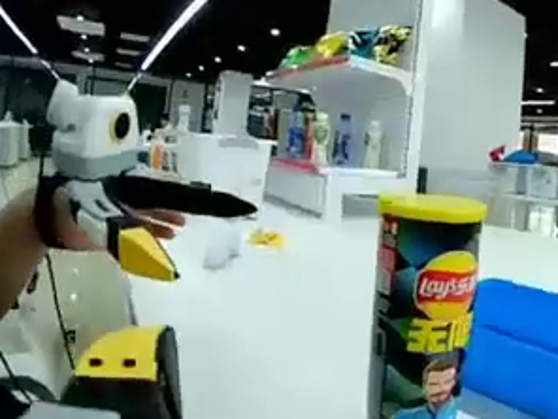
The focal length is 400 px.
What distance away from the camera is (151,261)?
0.240 meters

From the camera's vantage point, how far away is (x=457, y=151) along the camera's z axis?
2.881 meters

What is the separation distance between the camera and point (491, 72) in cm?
299.4

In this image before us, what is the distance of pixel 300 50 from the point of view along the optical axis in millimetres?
1683

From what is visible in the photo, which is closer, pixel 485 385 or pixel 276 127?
pixel 485 385

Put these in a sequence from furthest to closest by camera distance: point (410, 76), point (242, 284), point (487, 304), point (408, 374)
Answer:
point (410, 76)
point (242, 284)
point (487, 304)
point (408, 374)

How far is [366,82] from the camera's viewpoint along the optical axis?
1.384 meters

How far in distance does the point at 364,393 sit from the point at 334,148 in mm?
1371

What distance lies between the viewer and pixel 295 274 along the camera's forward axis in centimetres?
72.3

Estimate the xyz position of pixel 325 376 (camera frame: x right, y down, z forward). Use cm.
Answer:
(3.7, 17.6, 39.5)

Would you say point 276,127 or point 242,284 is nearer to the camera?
point 242,284

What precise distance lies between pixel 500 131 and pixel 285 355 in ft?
11.353

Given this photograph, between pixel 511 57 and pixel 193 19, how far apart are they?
14.817 ft

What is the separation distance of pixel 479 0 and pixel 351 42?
246.5 cm

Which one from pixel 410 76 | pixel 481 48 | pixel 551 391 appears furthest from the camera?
pixel 481 48

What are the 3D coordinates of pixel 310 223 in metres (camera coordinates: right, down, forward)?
(0.093, 0.042, 1.202)

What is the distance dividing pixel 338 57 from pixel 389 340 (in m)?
1.213

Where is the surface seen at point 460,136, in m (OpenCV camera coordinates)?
(1.438, -0.570, 2.881)

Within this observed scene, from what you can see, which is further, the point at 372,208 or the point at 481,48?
the point at 481,48

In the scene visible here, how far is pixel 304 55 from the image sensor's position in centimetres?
160.5

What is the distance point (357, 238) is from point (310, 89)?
2.974ft

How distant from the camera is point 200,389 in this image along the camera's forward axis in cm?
35.9

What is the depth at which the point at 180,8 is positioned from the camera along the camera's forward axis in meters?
4.982
